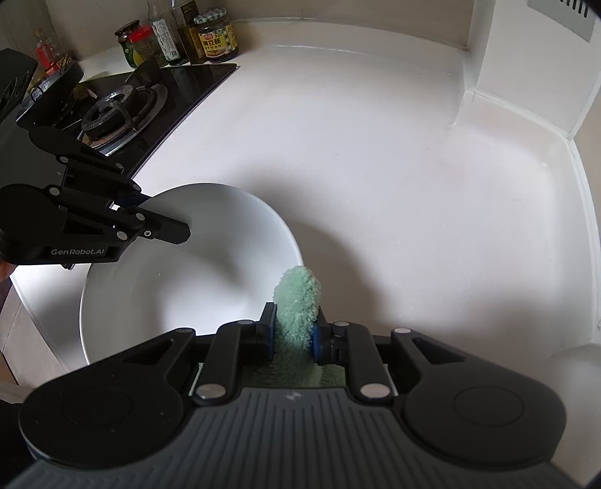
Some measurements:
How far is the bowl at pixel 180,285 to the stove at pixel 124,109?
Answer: 30.3 cm
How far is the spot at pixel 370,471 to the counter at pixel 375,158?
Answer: 28.5 cm
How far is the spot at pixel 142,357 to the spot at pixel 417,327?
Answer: 19.2 cm
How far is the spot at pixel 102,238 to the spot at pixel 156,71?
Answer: 43.3 cm
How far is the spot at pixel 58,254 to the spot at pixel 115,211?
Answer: 4.9 cm
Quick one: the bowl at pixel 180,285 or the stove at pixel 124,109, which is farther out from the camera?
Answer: the stove
